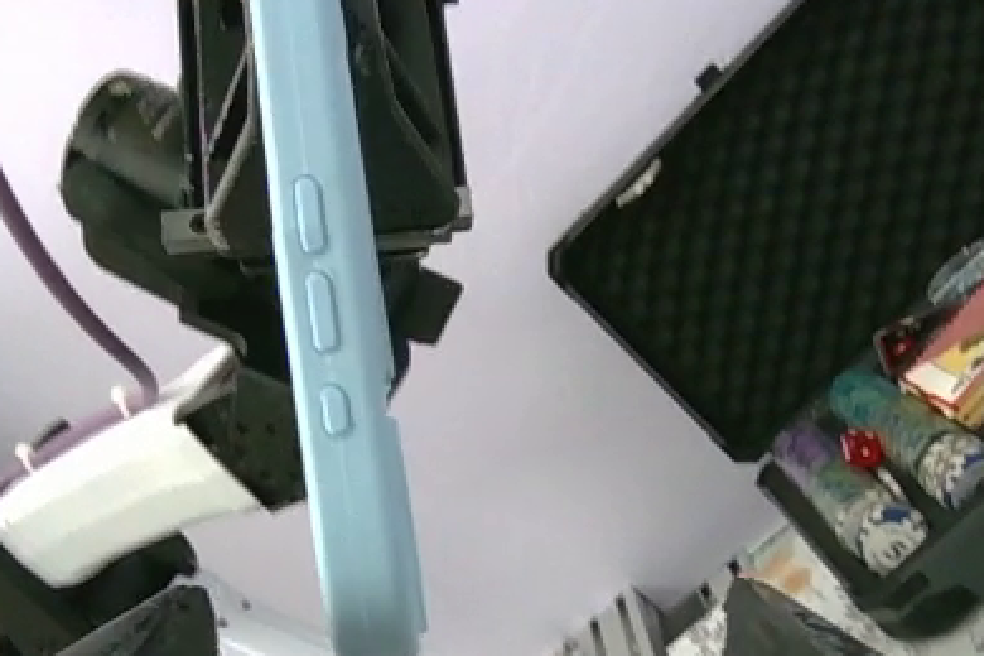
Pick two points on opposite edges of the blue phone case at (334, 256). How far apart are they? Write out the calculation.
Actual size ≈ 1.4 cm
Endpoints: (275, 264), (375, 251)
Apparent size = √((375 − 275)² + (264 − 251)²) = 101 px
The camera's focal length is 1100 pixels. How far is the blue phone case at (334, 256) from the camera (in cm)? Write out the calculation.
Distance from the camera = focal length × actual size ÷ apparent size = 1100 × 1.4 ÷ 101 = 15.2 cm
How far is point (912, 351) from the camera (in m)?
0.686
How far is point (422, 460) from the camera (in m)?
0.865
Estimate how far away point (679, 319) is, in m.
0.755
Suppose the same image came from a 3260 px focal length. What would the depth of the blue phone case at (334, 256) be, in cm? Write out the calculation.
Distance from the camera = focal length × actual size ÷ apparent size = 3260 × 1.4 ÷ 101 = 45.2 cm
